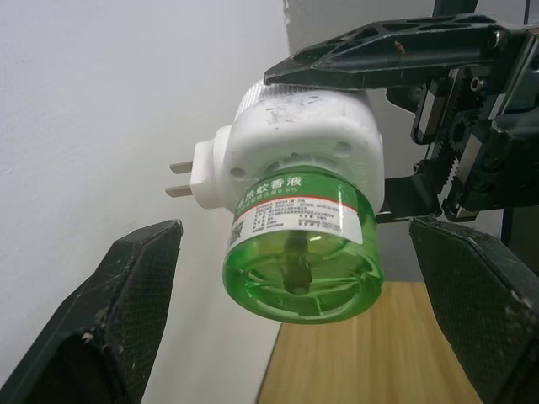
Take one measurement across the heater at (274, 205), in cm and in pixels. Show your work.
Real size ~ 7.3 cm
Edges: (274, 319), (276, 84)
Size in pixels = sqrt((276 - 274)**2 + (319 - 84)**2) = 235 px
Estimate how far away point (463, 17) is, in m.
0.117
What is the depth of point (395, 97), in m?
0.157
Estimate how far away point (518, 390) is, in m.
0.062
